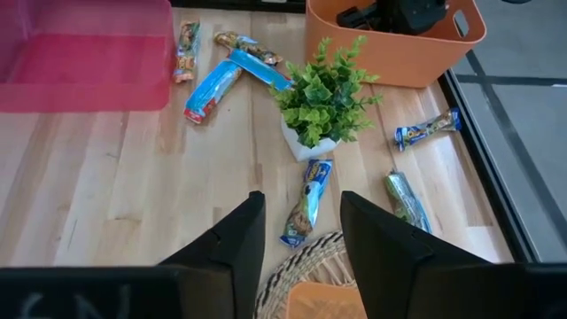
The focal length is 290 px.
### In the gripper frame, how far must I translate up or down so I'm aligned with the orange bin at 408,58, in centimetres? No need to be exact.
4 up

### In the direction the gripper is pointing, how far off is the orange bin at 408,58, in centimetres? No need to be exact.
38

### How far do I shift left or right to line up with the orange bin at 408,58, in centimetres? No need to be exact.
19 to the right

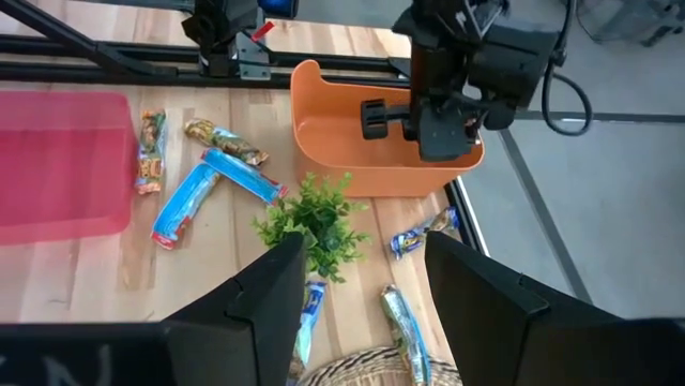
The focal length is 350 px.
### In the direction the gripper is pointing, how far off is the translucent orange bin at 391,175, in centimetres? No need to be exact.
35

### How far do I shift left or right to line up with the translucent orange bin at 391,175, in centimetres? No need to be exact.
6 to the right

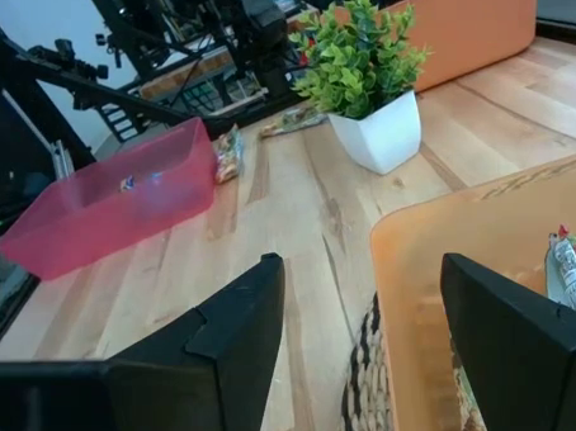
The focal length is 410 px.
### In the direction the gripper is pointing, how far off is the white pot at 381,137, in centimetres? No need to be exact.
29

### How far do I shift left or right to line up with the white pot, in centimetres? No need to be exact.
3 to the right

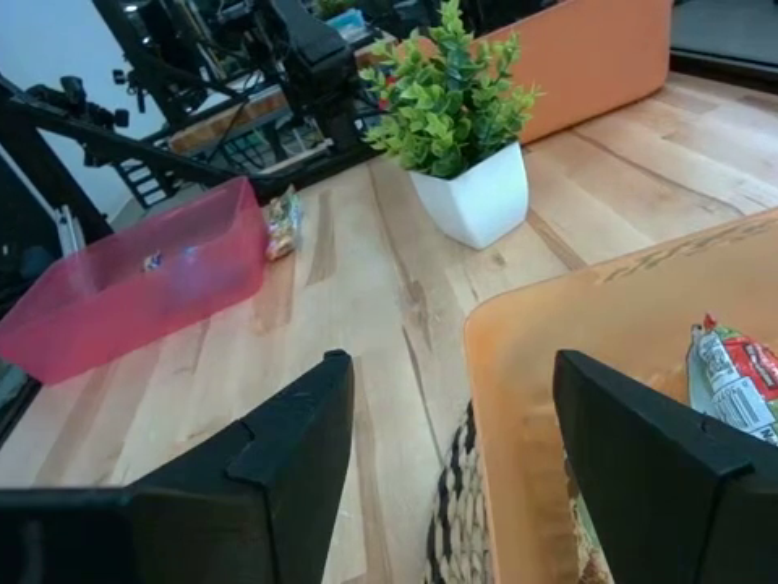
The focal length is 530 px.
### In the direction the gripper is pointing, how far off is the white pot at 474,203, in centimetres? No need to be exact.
29

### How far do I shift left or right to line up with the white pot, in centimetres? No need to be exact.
3 to the right

